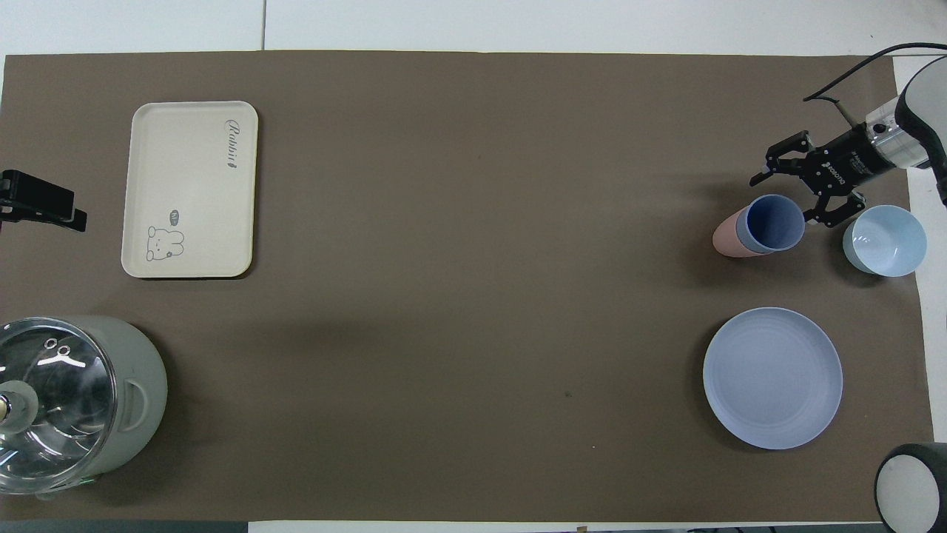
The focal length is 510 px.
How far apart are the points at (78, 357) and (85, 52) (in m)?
0.57
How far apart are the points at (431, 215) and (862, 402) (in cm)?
77.8
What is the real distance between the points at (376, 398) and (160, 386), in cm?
33.2
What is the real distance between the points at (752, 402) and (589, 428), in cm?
26.7
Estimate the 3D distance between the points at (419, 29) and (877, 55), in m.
0.80
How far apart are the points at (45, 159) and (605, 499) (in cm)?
111.3
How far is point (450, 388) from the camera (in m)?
0.84
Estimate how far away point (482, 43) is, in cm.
90.7
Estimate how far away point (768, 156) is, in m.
0.76
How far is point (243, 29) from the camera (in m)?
0.91
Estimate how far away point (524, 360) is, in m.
0.84
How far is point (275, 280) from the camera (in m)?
0.85
